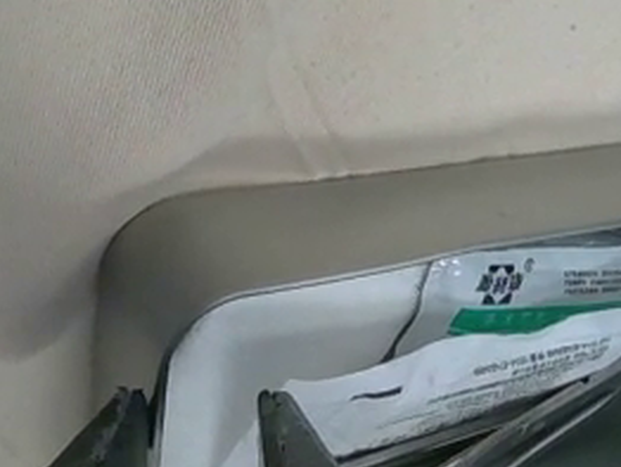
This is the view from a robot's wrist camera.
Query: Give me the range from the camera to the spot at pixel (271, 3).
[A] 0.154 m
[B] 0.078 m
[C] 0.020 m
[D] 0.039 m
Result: [A] 0.154 m
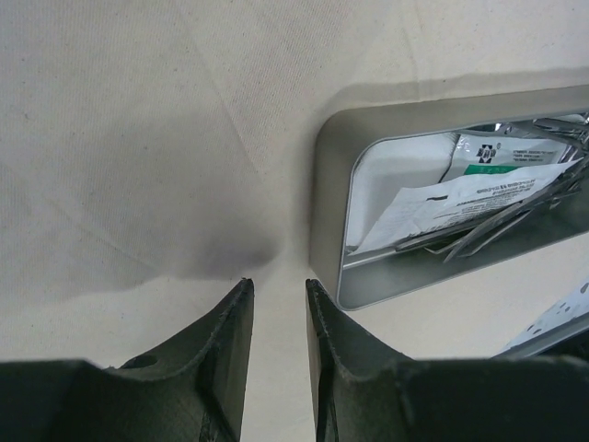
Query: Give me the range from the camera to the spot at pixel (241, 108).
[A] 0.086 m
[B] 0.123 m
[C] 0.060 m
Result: [B] 0.123 m
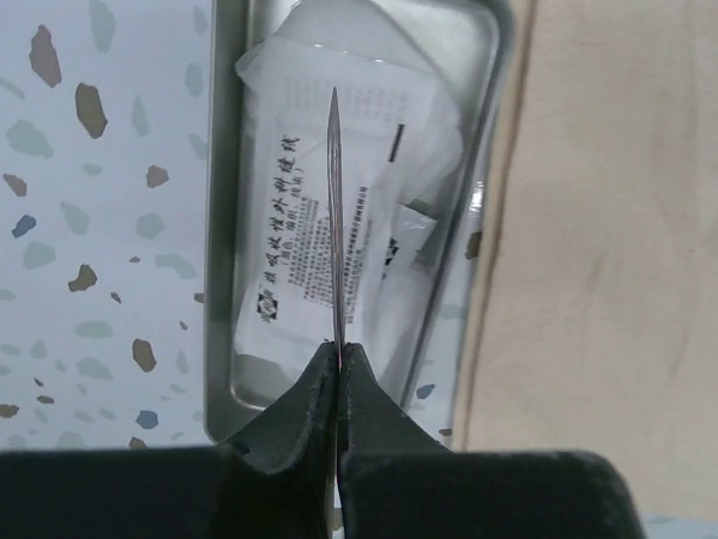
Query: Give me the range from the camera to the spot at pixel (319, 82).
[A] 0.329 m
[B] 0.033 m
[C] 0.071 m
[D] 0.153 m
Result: [D] 0.153 m
